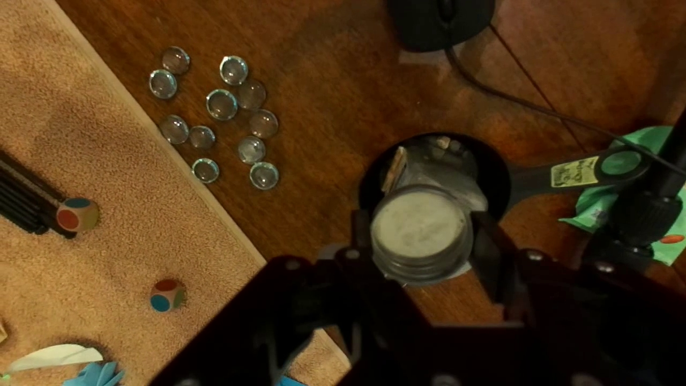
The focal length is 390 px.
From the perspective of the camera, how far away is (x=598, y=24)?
0.238 metres

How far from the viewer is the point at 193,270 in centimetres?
31.9

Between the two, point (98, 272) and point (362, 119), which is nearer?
point (362, 119)

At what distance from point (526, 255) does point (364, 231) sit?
0.054 m

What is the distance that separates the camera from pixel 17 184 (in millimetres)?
293

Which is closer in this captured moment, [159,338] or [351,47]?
[351,47]

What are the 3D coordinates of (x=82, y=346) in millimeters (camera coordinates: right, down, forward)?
(-225, 130, 336)

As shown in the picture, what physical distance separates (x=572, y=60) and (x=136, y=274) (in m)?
0.358

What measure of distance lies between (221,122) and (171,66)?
0.048 metres

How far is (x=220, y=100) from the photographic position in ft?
0.877

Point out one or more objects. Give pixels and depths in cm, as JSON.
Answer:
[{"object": "round pale-grey lid", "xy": [418, 224], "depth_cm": 16.5}, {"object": "bowl", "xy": [496, 171], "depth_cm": 24.6}, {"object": "black mouse", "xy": [442, 24], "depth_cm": 22.5}, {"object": "jar", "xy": [447, 177], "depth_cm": 20.7}, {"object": "dark rod", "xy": [662, 188], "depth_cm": 22.8}]

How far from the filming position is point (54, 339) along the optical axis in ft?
1.171

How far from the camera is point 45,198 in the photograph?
302 mm

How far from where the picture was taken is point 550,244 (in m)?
0.291

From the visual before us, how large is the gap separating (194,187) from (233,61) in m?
0.099

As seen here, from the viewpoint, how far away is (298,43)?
25.4 cm

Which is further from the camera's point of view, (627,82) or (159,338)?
(159,338)

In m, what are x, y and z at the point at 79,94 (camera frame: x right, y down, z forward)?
(-0.185, -0.069, 0.273)
